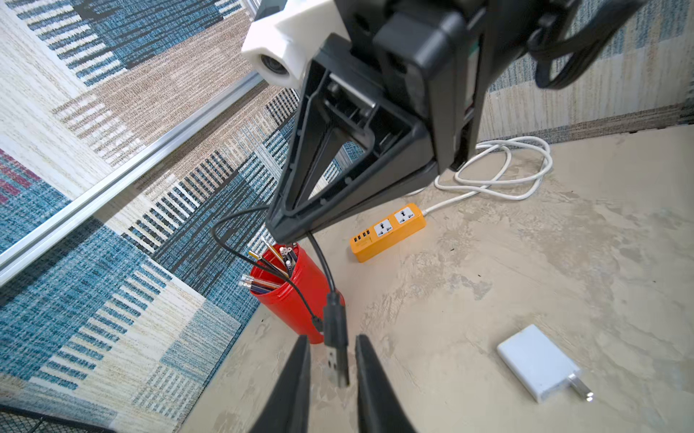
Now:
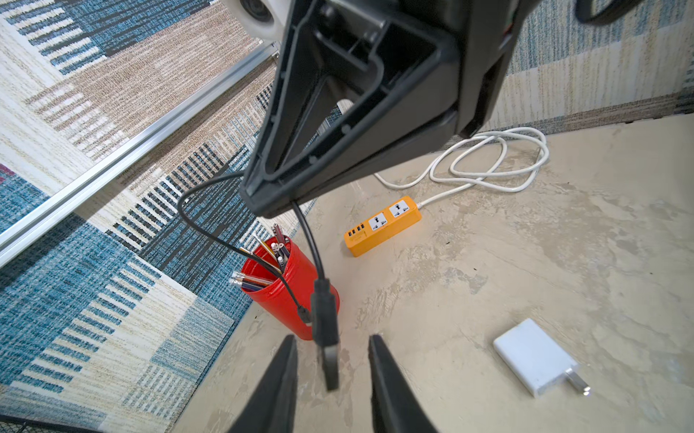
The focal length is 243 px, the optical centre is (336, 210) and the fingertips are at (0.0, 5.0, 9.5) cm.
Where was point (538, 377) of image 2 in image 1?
[541, 382]
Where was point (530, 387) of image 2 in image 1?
[534, 392]
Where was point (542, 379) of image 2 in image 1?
[545, 384]
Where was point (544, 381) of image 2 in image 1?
[547, 386]
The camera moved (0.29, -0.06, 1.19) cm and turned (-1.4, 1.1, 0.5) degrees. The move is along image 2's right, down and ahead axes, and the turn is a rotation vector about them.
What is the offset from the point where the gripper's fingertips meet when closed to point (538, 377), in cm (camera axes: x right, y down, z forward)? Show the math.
Match in image 1: (541, 382)
Lens distortion: small
Without the rotation = (541, 382) rotated by (1.4, -1.1, -0.5) degrees = (531, 369)
Parallax in y = 369 - 377 = -8 px, too small to triangulate
Estimated depth: about 24.0 cm
Right of the camera: about 20.0 cm
Down from the camera: about 15.6 cm
From the fingertips = (right, down, depth) - fingertips = (20.0, 15.6, 24.0) - (0.0, 5.0, 9.5) = (20.0, 10.6, 14.5) cm
Would the fingertips close on that exact spot? no
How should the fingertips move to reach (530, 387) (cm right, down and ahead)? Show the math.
Match in image 1: (534, 392)
Lens distortion: small
Without the rotation = (534, 392) rotated by (1.4, -1.1, -0.5) degrees = (525, 379)
Parallax in y = 379 - 387 = -8 px, too small to triangulate
Estimated depth: about 24.1 cm
Right of the camera: about 19.4 cm
Down from the camera: about 16.5 cm
From the fingertips = (right, down, depth) - fingertips = (19.4, 16.5, 24.1) - (0.0, 5.0, 9.5) = (19.4, 11.5, 14.6) cm
Would the fingertips close on that exact spot? no
